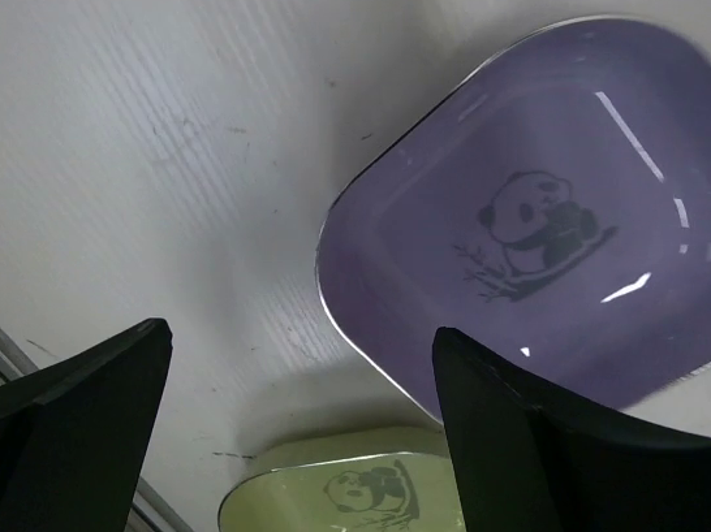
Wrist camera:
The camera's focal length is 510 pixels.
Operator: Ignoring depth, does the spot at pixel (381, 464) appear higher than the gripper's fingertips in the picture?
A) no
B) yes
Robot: A)
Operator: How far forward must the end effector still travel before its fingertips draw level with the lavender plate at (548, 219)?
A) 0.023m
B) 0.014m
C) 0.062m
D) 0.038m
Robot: C)
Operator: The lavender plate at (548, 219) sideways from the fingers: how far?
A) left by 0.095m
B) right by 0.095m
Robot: B)
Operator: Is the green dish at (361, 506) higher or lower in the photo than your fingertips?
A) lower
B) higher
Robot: A)
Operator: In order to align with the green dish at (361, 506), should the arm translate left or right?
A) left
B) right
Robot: B)
